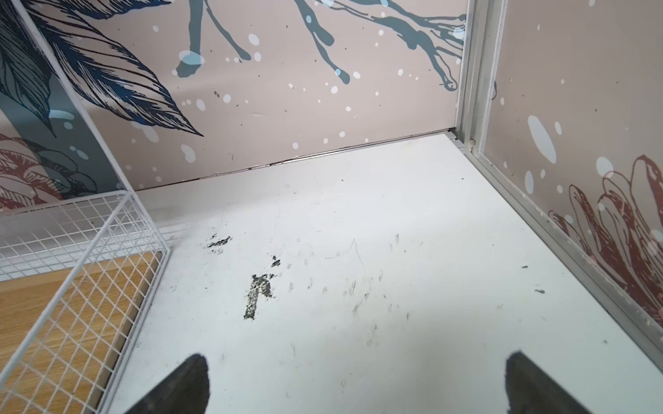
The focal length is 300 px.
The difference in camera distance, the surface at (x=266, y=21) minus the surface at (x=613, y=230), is 12.8 centimetres.
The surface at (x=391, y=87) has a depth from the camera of 45.7 centimetres.
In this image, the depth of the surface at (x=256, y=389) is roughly 23.0 centimetres.
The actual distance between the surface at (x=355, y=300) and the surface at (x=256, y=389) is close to 9.8 centimetres.
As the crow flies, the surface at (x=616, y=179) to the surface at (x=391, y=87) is 30.5 centimetres.
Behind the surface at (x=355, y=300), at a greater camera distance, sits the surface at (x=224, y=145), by 21.6 centimetres.
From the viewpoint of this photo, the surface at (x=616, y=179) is 25.6 centimetres away.
